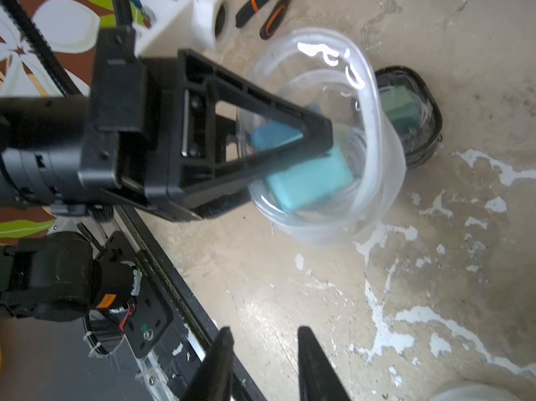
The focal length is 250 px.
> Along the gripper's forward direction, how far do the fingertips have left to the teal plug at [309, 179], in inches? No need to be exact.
2 inches or so.
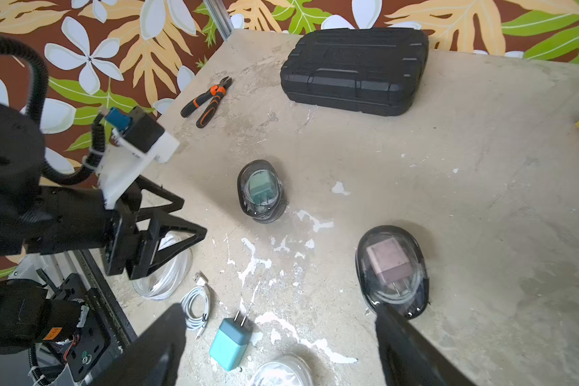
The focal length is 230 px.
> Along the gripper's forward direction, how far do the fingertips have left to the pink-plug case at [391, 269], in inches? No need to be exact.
6 inches or so.
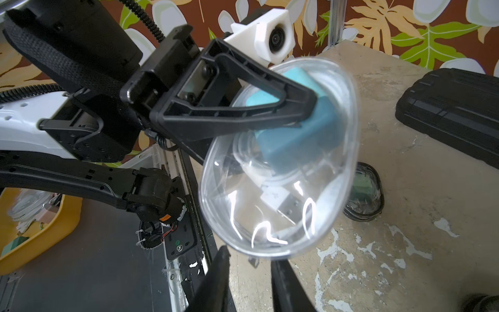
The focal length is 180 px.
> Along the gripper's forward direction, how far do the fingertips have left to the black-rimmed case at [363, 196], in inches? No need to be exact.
8 inches or so.
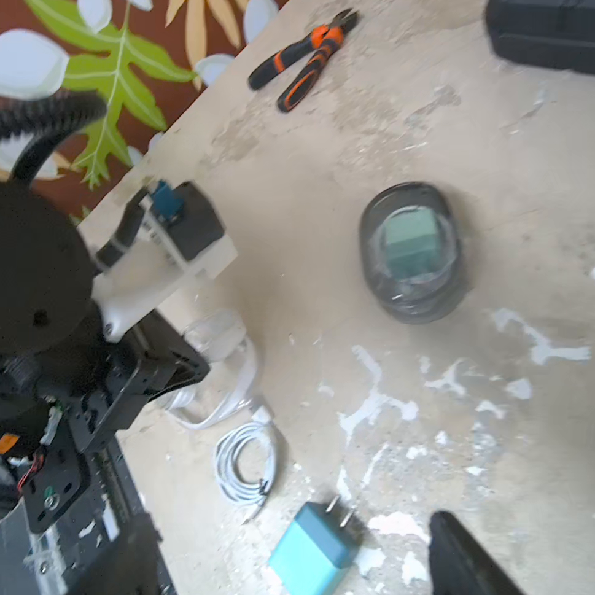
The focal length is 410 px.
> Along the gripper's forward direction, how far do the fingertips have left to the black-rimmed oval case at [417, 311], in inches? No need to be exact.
8 inches or so.
